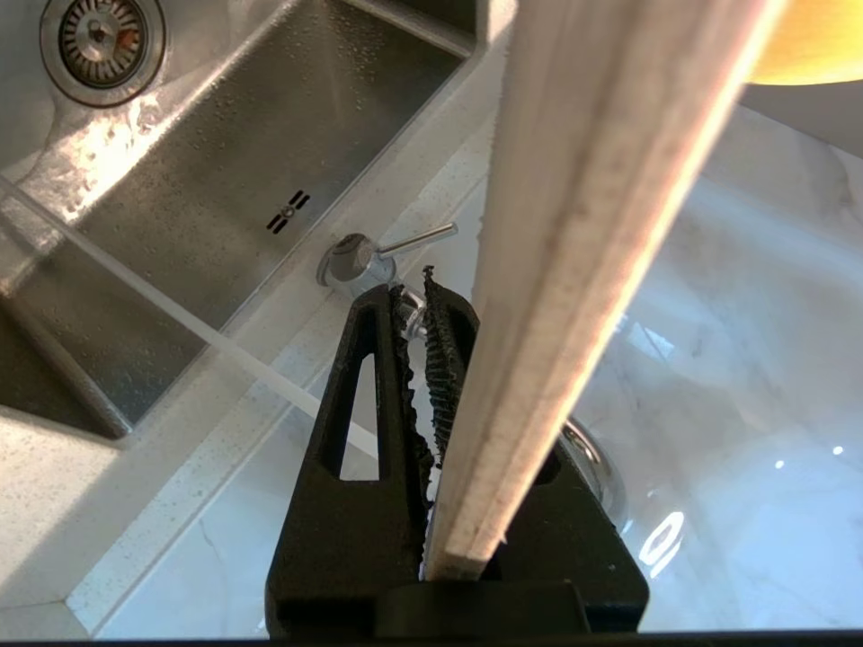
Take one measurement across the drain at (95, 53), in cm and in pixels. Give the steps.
Real size ≈ 10.8 cm
Endpoints: (42, 53), (162, 53)
Size in the image = 162 - 42 = 120 px
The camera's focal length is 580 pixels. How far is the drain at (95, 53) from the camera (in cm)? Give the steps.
Distance from the camera = focal length × real size / size in the image = 580 × 10.8 / 120 = 52.2 cm
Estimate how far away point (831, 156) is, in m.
0.596
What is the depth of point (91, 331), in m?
0.538
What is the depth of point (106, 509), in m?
0.510
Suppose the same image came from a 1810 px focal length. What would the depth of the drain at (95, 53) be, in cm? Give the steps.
Distance from the camera = focal length × real size / size in the image = 1810 × 10.8 / 120 = 162.9 cm
